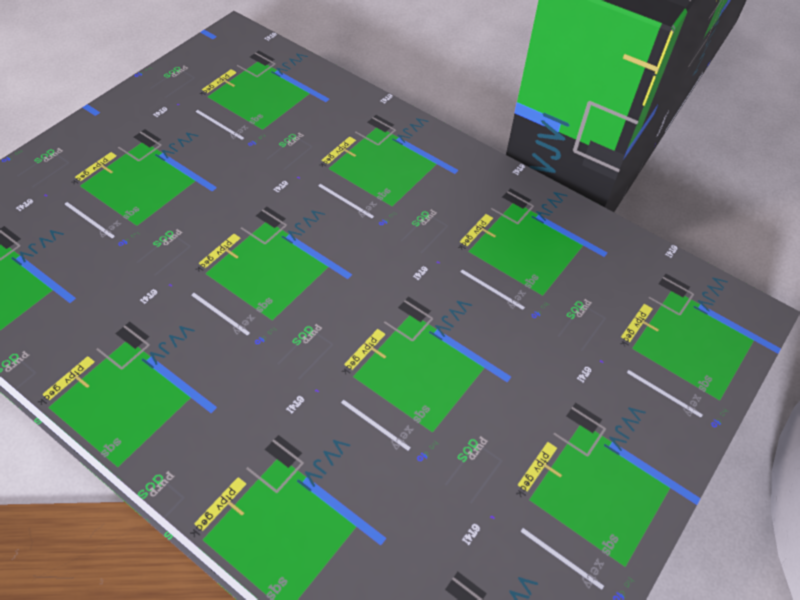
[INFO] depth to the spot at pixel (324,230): 22.4 centimetres.
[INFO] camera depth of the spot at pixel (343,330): 20.4 centimetres.
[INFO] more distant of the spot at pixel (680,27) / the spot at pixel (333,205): The spot at pixel (333,205).
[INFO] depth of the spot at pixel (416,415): 19.0 centimetres.
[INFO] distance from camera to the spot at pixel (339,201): 23.1 centimetres.
